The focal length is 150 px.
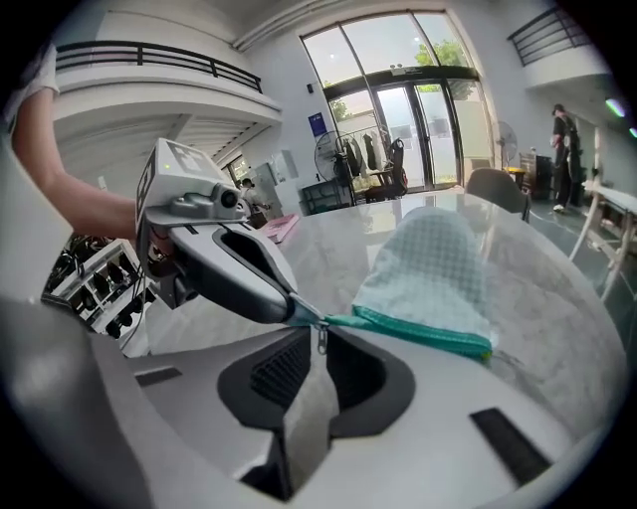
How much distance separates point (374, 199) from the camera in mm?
2542

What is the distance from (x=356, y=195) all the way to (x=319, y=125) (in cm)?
165.7

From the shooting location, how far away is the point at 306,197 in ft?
10.793

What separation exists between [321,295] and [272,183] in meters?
3.451

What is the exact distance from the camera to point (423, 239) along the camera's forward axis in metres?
0.168

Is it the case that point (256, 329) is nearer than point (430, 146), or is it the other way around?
point (256, 329)

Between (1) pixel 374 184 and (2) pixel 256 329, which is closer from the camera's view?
(2) pixel 256 329

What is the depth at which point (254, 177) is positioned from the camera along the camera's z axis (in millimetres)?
3121

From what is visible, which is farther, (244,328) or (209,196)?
(244,328)

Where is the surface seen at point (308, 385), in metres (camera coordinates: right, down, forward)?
(-0.010, 0.130, 0.116)

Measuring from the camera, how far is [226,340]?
18.6cm

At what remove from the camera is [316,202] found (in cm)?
333.4

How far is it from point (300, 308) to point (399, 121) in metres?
3.821

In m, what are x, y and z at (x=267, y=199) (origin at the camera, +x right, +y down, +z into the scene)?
(-1.210, -1.220, 3.343)

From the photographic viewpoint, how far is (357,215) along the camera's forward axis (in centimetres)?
47.7

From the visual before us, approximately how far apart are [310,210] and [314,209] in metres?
0.095

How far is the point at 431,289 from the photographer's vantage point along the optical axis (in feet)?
0.447
